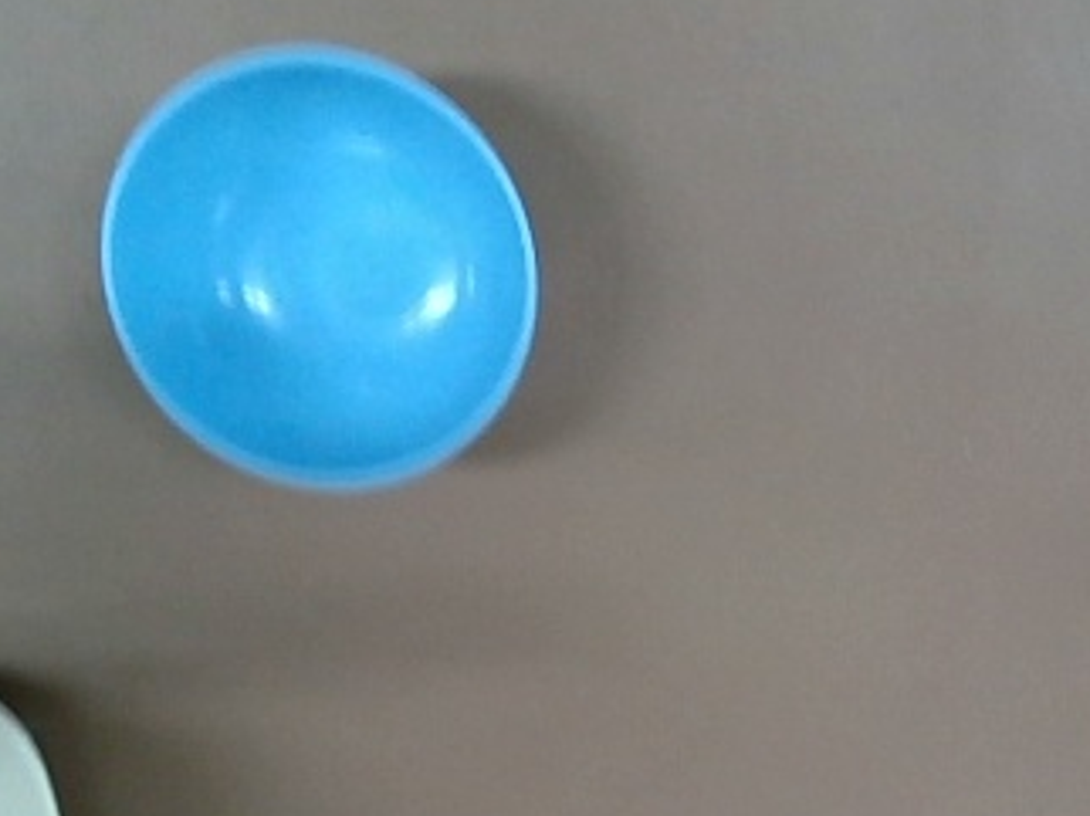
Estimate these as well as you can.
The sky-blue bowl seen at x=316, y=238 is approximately 13 centimetres in width.
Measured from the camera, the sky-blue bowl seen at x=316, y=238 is 45 centimetres away.
